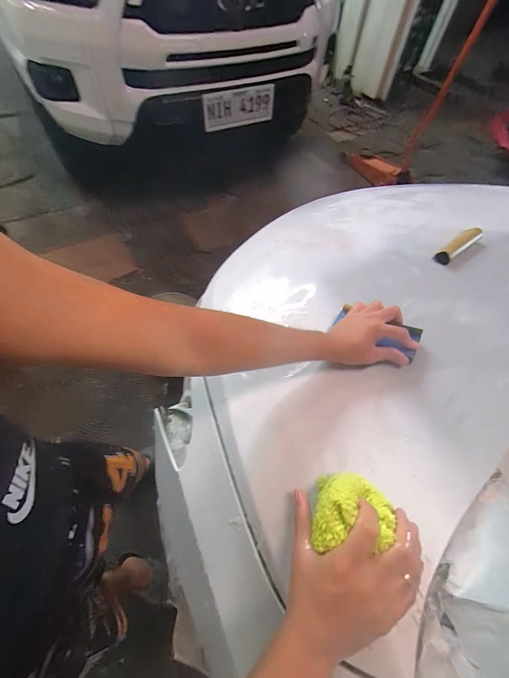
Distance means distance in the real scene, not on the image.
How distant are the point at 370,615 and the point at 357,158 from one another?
8.271ft

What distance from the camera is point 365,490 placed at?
34.7 centimetres

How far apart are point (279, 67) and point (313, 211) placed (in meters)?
0.946

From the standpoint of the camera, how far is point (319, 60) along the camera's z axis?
4.751ft

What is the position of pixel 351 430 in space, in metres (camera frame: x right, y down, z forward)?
(0.143, 0.135, 0.438)

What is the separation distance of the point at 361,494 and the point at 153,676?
1136mm

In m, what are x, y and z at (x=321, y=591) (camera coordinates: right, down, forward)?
(0.065, 0.247, 0.290)

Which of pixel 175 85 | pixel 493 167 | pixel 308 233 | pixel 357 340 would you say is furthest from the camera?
pixel 493 167

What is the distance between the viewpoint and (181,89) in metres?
1.295

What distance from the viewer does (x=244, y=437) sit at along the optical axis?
0.470 m

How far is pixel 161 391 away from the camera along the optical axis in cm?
139.8

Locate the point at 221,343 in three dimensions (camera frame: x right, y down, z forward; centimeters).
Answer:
(-3.9, 0.5, 34.5)

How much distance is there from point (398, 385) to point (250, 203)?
6.745 ft

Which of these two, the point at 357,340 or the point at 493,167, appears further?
the point at 493,167

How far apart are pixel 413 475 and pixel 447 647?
16.1 cm

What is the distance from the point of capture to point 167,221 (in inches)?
74.64

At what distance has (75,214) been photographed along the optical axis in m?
1.948

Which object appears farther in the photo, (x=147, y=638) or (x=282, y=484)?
(x=147, y=638)

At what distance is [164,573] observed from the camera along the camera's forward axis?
101.9 centimetres

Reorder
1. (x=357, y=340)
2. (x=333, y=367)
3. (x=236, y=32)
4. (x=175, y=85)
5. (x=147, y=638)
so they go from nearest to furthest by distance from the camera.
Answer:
(x=357, y=340), (x=333, y=367), (x=147, y=638), (x=236, y=32), (x=175, y=85)

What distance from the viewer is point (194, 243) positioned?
73.28 inches

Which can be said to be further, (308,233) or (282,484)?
(308,233)

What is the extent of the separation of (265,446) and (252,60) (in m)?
1.606
